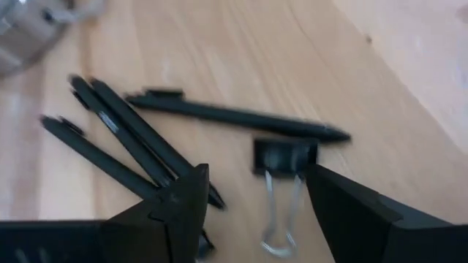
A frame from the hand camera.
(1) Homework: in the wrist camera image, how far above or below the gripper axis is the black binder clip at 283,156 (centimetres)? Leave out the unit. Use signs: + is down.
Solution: -0.3
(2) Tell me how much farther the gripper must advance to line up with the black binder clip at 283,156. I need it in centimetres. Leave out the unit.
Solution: 1.1
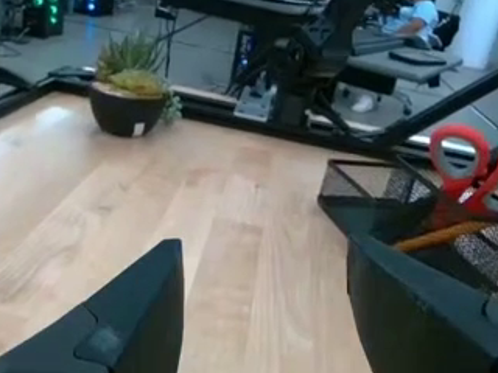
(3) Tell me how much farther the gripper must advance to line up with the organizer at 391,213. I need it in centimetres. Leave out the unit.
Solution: 31.3
